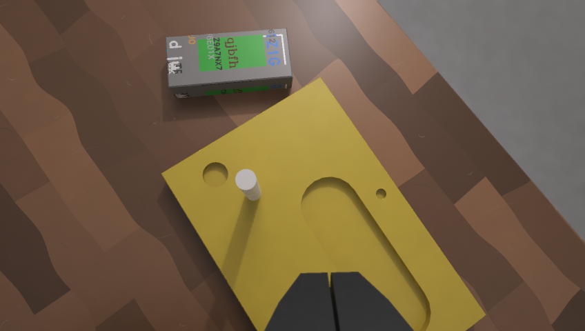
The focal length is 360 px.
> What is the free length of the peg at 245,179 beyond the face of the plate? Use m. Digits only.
0.069
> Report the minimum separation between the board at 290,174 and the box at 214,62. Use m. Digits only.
0.009
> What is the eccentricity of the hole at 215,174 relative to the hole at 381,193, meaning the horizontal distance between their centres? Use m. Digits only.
0.112
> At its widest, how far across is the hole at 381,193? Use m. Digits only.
0.007
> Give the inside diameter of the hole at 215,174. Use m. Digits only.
0.017
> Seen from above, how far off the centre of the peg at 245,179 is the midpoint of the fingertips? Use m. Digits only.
0.049
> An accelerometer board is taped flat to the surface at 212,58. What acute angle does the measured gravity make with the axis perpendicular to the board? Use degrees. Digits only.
0
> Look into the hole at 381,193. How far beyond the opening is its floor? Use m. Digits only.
0.004
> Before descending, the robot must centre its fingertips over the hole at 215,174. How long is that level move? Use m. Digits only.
0.075
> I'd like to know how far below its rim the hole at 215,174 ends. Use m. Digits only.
0.005
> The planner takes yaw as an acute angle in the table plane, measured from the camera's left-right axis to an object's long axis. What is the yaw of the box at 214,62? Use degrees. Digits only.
7
